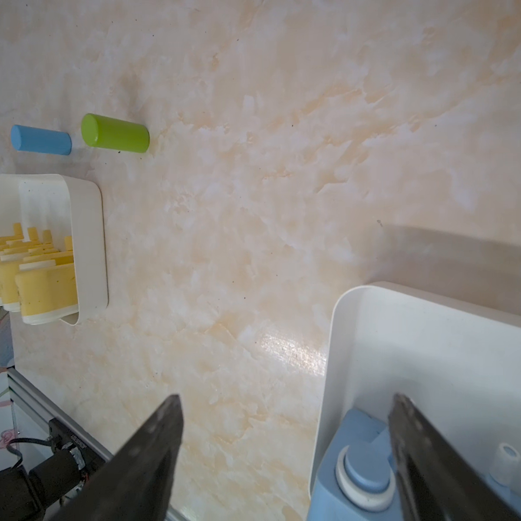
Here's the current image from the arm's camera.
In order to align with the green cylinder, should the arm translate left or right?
Left
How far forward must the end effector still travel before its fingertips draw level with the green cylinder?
Roughly 0.245 m
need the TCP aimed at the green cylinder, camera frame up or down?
Up
